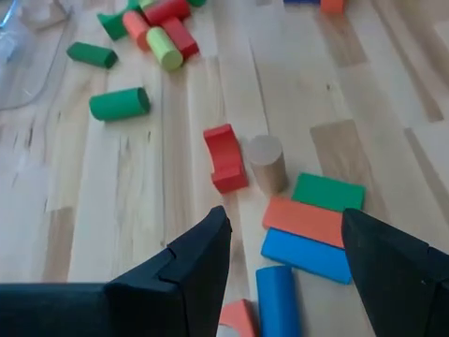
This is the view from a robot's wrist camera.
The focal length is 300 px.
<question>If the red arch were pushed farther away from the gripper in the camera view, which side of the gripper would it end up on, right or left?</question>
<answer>left</answer>
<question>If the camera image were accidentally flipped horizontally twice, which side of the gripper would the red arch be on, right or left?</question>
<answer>left</answer>
